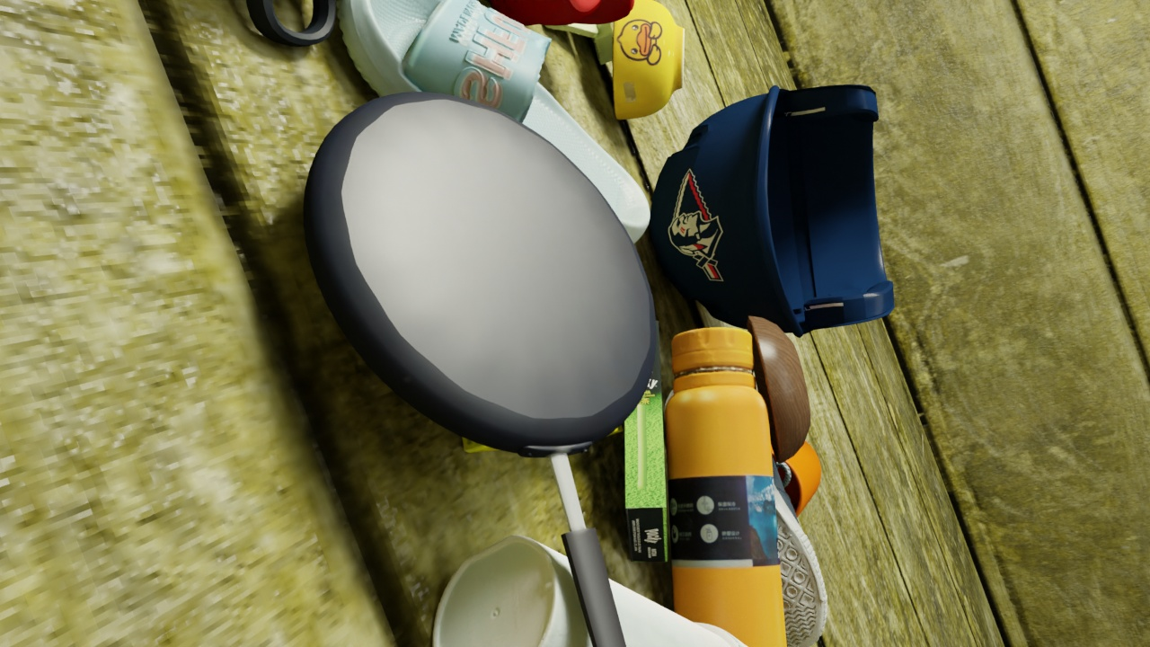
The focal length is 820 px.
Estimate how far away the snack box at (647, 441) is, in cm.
57.8
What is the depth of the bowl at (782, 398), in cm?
64.3
